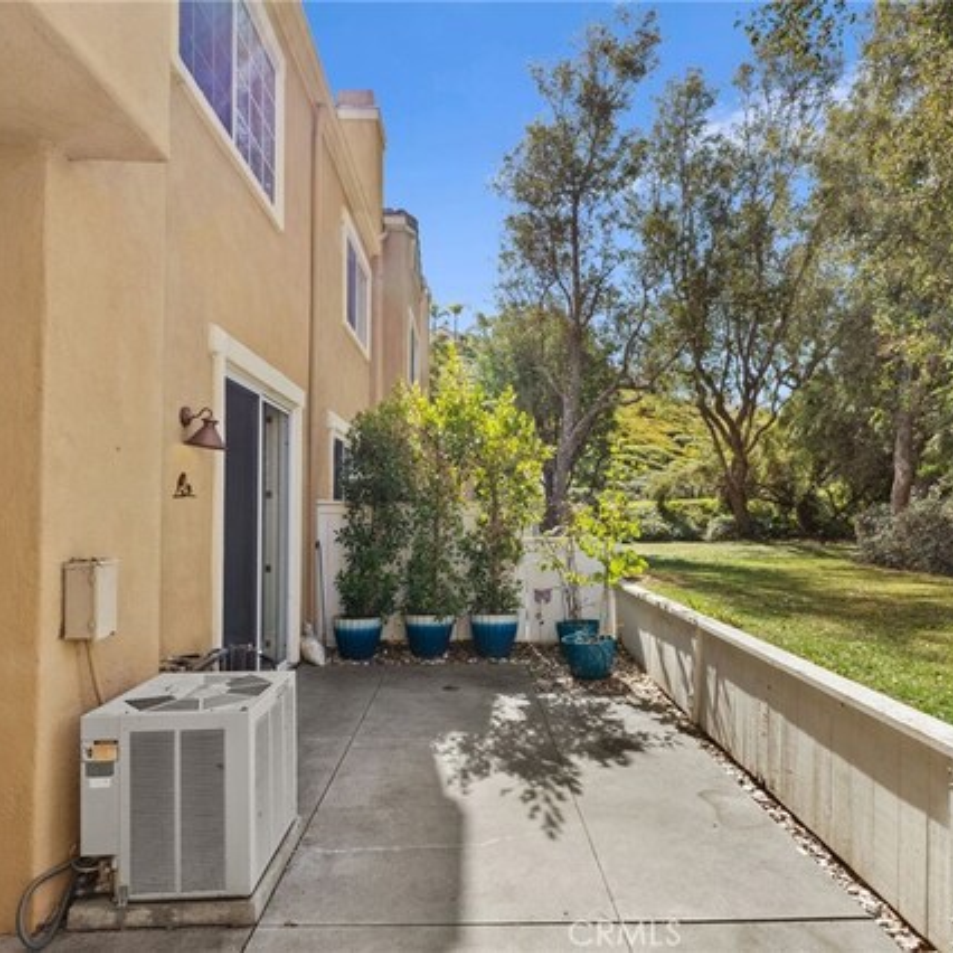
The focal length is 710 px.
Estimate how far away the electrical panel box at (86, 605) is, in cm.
306.1
